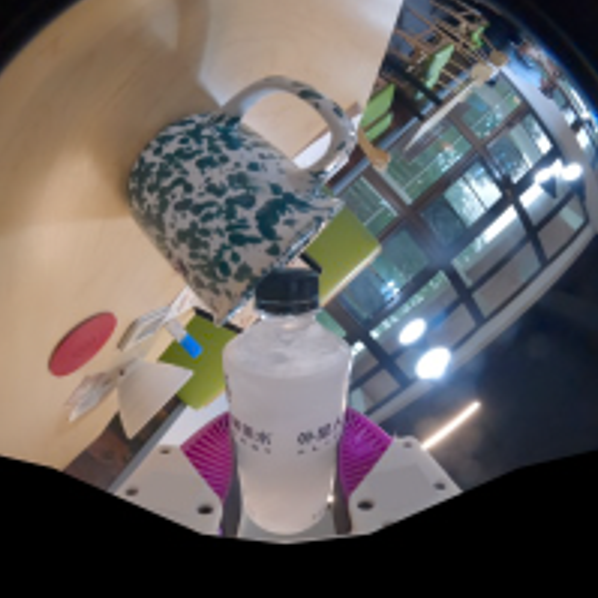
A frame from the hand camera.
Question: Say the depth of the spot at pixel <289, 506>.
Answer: Depth: 102 mm.

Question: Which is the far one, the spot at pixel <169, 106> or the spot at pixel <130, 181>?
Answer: The spot at pixel <130, 181> is more distant.

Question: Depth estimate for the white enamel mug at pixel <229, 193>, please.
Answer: 102 mm from the camera.

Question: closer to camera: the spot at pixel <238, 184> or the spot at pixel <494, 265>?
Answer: The spot at pixel <238, 184> sits closer.

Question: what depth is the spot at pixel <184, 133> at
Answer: Looks like 99 mm.

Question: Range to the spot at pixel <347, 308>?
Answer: 2773 mm, roughly.

